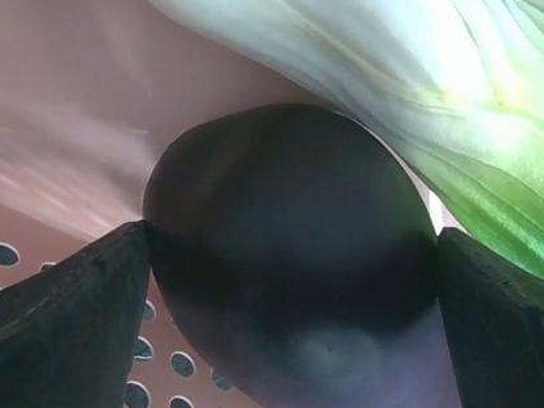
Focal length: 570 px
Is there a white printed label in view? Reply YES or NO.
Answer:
NO
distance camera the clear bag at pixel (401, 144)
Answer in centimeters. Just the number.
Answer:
no clear bag in view
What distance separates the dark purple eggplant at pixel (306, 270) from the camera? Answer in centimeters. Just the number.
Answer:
12.9
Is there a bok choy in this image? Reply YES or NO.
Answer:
YES
